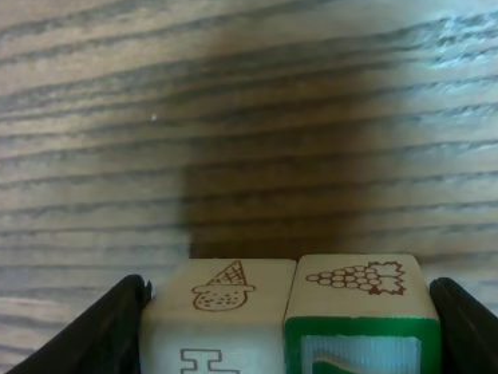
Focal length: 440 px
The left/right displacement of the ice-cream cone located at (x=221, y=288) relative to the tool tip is 1.8 cm left.
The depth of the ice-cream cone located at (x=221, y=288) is 9.9 cm.
